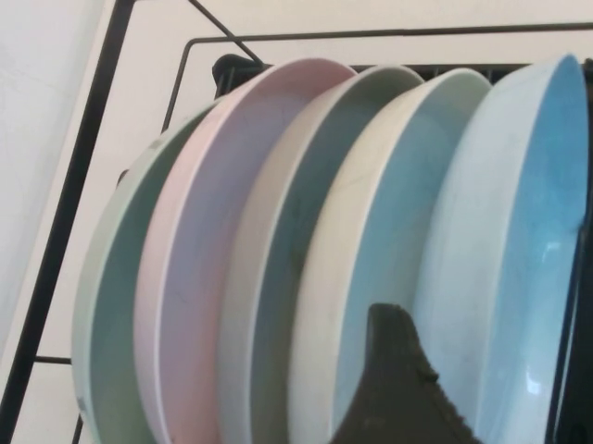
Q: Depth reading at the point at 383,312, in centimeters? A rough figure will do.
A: 11 cm
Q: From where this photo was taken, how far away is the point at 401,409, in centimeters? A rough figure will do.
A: 7 cm
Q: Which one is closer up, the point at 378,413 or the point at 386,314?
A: The point at 378,413
